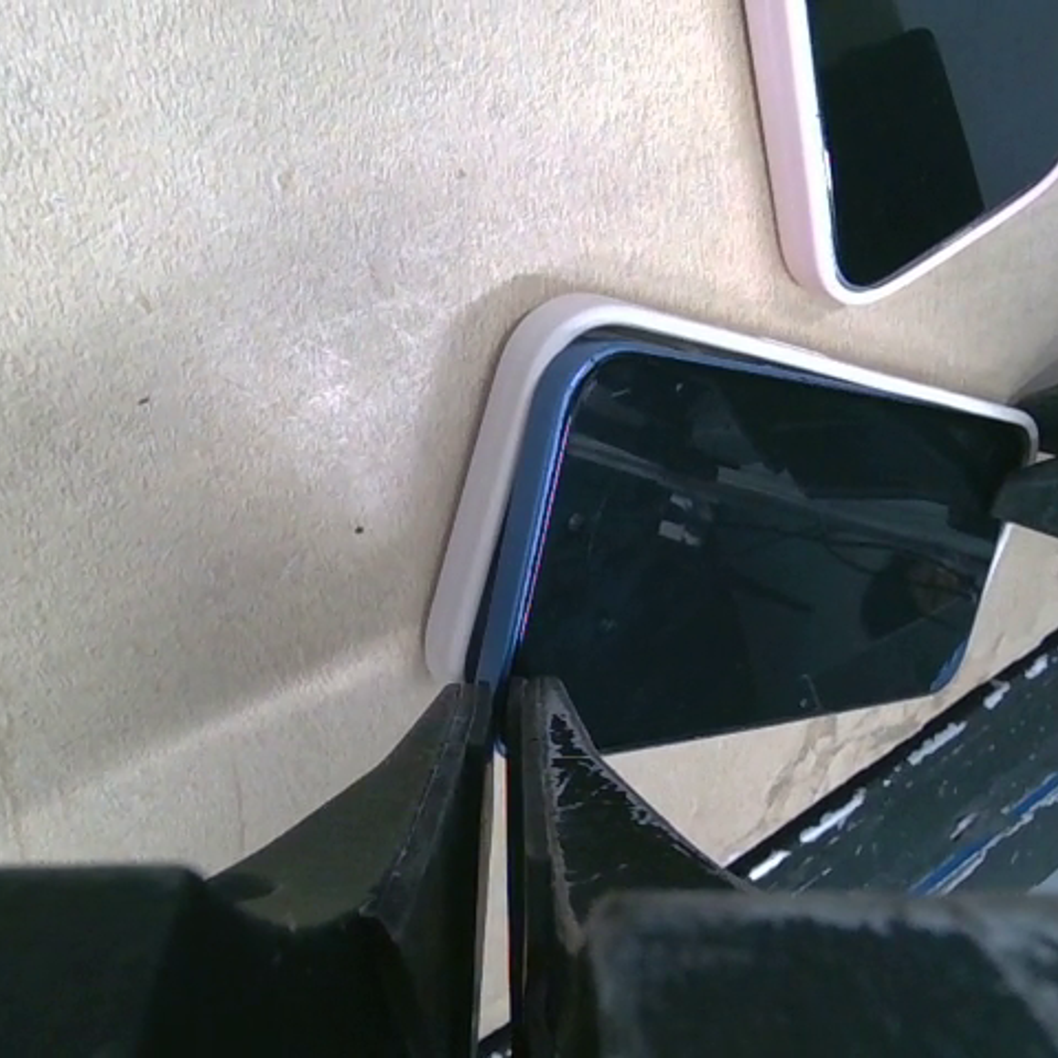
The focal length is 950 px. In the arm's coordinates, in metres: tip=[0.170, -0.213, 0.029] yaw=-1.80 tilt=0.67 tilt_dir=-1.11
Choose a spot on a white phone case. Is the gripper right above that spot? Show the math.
White phone case: pixel (483, 510)
Spot straight below the gripper: (457, 649)
Error right in the image: about 0.007 m
Error up in the image: about 0.024 m
Image right, in the arm's axes = (cos(yaw), sin(yaw)) = (cos(-1.80), sin(-1.80)) = (-0.227, -0.974)
Image up, in the arm's axes = (-sin(yaw), cos(yaw)) = (0.974, -0.227)
Move = error right * image right + error up * image up = 0.007 * (-0.227, -0.974) + 0.024 * (0.974, -0.227) = (0.022, -0.012) m
New position = tip + move = (0.170, -0.213) + (0.022, -0.012) = (0.192, -0.225) m
Length of the move = sqrt(0.022^2 + (-0.012)^2) = 0.025 m
Lined up (within 0.02 m)? 0.025 >= 0.02, so no
